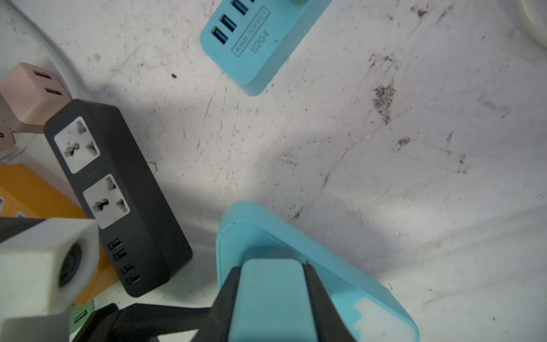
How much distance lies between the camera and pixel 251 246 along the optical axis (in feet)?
0.33

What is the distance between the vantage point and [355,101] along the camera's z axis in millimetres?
152

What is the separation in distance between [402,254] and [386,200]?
0.144ft

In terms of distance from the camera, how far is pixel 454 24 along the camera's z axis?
137 mm

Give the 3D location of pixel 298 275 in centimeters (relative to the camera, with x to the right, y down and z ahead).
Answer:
(1.1, 4.0, 7.6)

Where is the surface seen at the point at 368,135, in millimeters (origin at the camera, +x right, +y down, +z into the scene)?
(78, -22, 152)

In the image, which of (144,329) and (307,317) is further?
(144,329)

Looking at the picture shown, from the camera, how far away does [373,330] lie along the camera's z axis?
109mm

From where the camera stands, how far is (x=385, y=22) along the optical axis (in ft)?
0.47

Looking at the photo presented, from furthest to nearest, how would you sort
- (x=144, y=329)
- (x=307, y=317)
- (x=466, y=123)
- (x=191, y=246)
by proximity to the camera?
1. (x=191, y=246)
2. (x=466, y=123)
3. (x=144, y=329)
4. (x=307, y=317)

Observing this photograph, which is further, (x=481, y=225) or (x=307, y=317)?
(x=481, y=225)

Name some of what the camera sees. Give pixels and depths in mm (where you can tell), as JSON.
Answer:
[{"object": "teal plug", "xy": [272, 295], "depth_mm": 67}, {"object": "orange strip", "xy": [26, 192]}, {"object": "pink charger", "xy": [29, 89]}, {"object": "black power strip", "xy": [119, 192], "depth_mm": 156}, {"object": "white cube adapter", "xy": [44, 261], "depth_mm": 75}]

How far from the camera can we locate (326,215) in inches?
6.40

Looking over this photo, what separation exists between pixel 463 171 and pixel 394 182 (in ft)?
0.16

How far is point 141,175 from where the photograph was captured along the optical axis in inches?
6.79

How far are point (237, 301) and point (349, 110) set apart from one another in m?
0.14

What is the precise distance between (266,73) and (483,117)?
16.1cm

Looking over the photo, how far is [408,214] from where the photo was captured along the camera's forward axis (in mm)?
153
